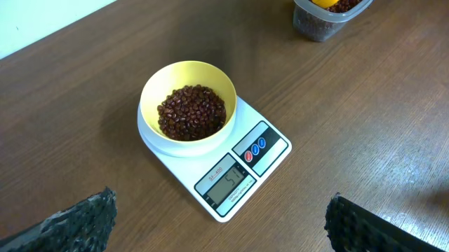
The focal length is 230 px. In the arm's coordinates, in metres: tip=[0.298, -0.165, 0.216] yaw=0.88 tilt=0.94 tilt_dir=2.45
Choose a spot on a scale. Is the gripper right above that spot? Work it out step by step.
Scale: at (222, 176)
Where the gripper would land: (224, 232)
Offset right in the picture: about -0.003 m
Offset up in the picture: about 0.070 m
Picture right, in the arm's axes = (cos(yaw), sin(yaw)) = (cos(0.88), sin(0.88)) = (0.637, 0.771)
Picture up, in the arm's axes = (-sin(yaw), cos(yaw)) = (-0.771, 0.637)
Move = offset right * picture right + offset up * picture up = -0.003 * (0.637, 0.771) + 0.070 * (-0.771, 0.637) = (-0.056, 0.042) m
New position = tip + move = (0.298, -0.165) + (-0.056, 0.042) = (0.242, -0.123) m
Distance to move = sqrt((-0.056)^2 + 0.042^2) = 0.070 m
Lined up (within 0.02 m)? 0.070 >= 0.02, so no
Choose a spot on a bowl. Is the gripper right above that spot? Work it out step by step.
Bowl: at (186, 73)
Where the gripper would land: (224, 232)
Offset right in the picture: about -0.054 m
Offset up in the picture: about 0.200 m
Picture right, in the arm's axes = (cos(yaw), sin(yaw)) = (cos(0.88), sin(0.88)) = (0.637, 0.771)
Picture up, in the arm's axes = (-sin(yaw), cos(yaw)) = (-0.771, 0.637)
Move = offset right * picture right + offset up * picture up = -0.054 * (0.637, 0.771) + 0.200 * (-0.771, 0.637) = (-0.189, 0.086) m
New position = tip + move = (0.298, -0.165) + (-0.189, 0.086) = (0.109, -0.079) m
Distance to move = sqrt((-0.189)^2 + 0.086^2) = 0.208 m
Lined up (within 0.02 m)? 0.208 >= 0.02, so no
